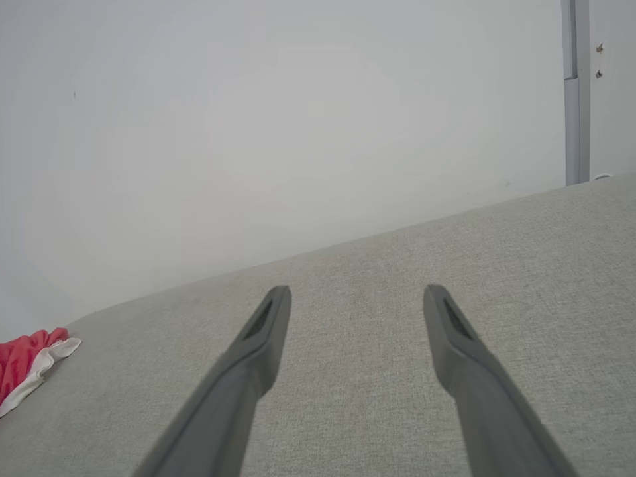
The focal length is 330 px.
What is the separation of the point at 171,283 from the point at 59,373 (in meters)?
0.313

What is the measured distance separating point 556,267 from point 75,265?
89.9 centimetres

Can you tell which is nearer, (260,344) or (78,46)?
(260,344)

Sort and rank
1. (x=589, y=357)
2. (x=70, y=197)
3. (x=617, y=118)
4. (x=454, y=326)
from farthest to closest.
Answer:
1. (x=70, y=197)
2. (x=617, y=118)
3. (x=589, y=357)
4. (x=454, y=326)

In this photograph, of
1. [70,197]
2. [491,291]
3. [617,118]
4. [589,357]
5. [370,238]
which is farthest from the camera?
[70,197]

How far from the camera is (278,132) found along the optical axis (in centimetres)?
57.7

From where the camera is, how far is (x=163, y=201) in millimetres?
667

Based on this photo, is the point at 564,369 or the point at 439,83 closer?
the point at 564,369

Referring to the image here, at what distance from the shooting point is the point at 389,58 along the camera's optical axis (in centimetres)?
50.3

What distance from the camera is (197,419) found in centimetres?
6.8

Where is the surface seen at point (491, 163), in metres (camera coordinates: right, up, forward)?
(0.307, 0.132, 0.555)

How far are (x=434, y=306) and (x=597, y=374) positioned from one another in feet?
0.587

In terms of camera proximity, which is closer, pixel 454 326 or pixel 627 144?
pixel 454 326

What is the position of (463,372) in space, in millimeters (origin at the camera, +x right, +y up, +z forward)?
(33, -31, 72)

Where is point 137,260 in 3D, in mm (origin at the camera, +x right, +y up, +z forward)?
(-386, -47, 745)

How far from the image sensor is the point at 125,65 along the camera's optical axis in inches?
21.90

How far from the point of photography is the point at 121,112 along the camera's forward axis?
0.594 metres

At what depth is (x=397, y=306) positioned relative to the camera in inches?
11.70

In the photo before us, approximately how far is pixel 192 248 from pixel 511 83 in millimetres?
665

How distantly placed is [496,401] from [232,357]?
6.0 cm

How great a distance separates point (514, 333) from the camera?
228 millimetres

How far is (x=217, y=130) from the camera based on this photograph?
58.9 centimetres

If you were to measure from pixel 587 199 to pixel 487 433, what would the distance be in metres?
0.402
